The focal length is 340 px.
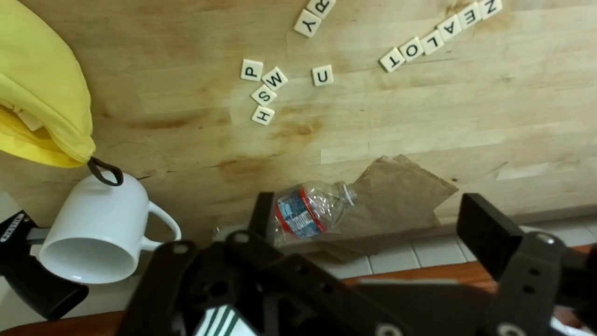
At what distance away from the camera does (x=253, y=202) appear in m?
0.45

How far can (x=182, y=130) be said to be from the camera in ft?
1.18

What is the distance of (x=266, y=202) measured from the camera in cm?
14.4

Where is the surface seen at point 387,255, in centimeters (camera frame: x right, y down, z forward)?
(14.1, 14.1, 56.1)

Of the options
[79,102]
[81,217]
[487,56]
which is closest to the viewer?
[79,102]

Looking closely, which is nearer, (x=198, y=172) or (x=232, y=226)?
(x=198, y=172)

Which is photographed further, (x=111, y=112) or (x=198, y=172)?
(x=198, y=172)

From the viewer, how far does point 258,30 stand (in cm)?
30.0

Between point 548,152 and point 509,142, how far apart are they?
0.07m

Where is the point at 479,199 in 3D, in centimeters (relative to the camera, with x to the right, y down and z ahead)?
(7.6, 1.3, 14.7)

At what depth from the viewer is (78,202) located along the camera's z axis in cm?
32.9

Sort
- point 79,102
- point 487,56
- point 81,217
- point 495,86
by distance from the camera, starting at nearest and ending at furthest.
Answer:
point 79,102 → point 81,217 → point 487,56 → point 495,86

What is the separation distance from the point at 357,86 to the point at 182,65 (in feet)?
0.56

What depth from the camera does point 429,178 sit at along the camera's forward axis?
1.510 ft

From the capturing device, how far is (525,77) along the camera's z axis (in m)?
0.37

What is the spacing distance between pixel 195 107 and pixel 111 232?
0.463ft

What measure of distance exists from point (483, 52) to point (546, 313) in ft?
1.10

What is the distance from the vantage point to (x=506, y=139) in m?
0.43

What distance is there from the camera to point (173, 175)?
39.9 cm

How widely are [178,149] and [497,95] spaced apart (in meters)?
0.36

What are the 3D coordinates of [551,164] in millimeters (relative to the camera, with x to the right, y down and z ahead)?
(348, -7, 478)

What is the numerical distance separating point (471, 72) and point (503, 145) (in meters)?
0.14

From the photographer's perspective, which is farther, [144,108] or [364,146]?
[364,146]
